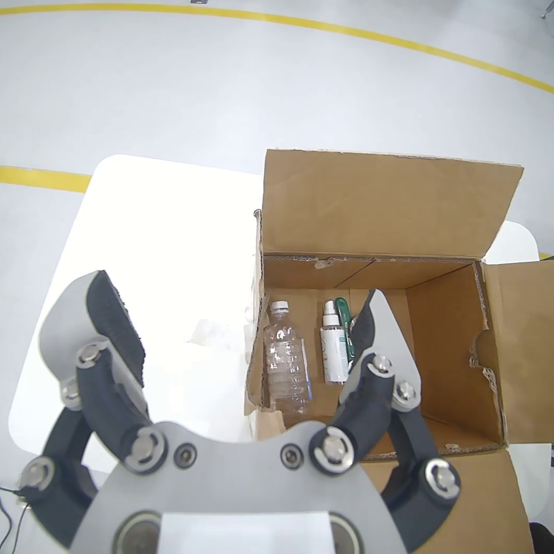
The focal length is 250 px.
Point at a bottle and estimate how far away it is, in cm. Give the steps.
Pixel: (284, 343)
Opposite edges: (281, 300), (291, 415)
Size in pixels = √((291 − 281)² + (415 − 300)²) = 115 px
Physical size ≈ 17.5 cm
Depth = focal length × physical size / size in pixels = 250 × 17.5 / 115 = 38.0 cm
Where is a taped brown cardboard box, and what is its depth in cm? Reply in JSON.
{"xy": [496, 339], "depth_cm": 29.2}
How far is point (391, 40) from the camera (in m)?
1.52
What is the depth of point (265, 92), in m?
1.36
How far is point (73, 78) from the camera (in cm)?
137.1
